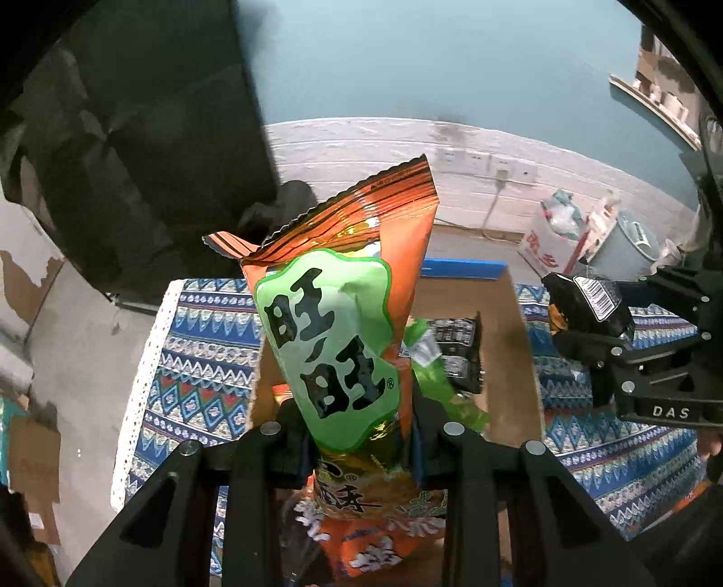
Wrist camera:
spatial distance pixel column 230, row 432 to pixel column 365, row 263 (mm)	315
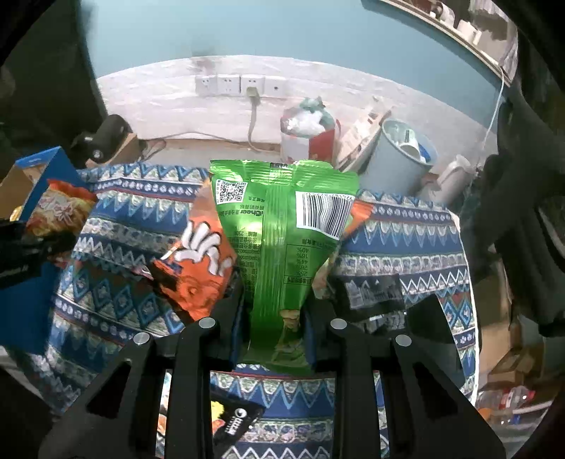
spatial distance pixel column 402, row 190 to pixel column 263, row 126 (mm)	597
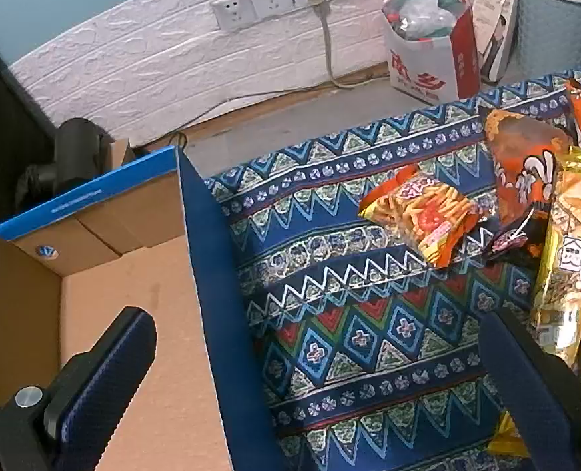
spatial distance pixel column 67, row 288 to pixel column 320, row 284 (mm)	291
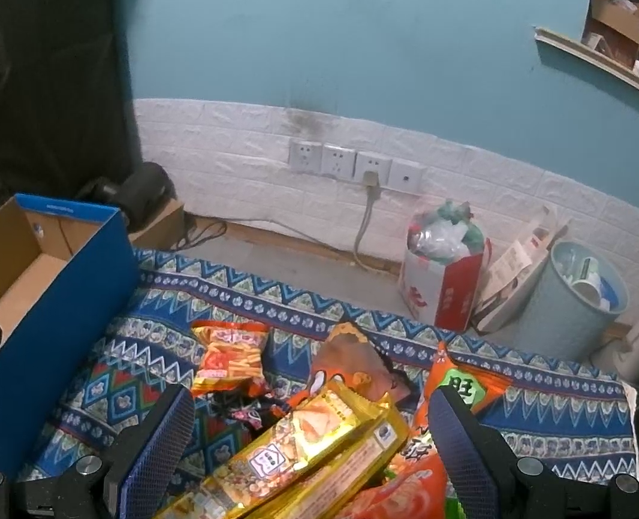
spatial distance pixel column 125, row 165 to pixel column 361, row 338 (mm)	982
